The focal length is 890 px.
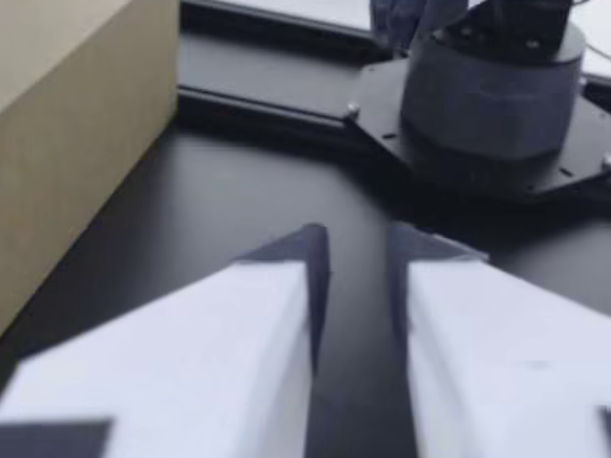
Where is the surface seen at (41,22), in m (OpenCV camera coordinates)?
(-0.137, -0.108, 0.471)

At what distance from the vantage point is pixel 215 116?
646 millimetres

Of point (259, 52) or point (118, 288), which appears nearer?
point (118, 288)

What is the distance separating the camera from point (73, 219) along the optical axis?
0.513 meters

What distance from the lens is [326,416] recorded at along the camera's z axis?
43.8 centimetres

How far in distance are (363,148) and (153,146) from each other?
5.73 inches

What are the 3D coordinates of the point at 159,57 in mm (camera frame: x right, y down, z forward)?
(-94, -111, 579)

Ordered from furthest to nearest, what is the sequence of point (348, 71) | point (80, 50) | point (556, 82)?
point (348, 71) > point (556, 82) > point (80, 50)

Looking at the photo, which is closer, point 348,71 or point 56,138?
point 56,138

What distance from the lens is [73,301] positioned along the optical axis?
0.488 m

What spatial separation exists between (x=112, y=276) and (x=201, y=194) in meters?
0.095

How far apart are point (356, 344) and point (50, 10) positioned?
0.244 meters

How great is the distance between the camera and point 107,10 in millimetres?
493

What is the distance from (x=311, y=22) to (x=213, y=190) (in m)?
0.242

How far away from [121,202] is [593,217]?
12.30 inches

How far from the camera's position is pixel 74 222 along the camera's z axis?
517 millimetres

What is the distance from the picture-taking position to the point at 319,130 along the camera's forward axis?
25.14 inches

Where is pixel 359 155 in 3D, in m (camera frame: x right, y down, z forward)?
(0.039, -0.053, 0.632)

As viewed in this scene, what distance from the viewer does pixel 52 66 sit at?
0.438 metres

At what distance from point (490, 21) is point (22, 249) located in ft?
1.072

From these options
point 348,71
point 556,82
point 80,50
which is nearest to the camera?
point 80,50

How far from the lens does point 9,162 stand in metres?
0.420

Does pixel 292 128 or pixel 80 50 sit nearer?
pixel 80 50
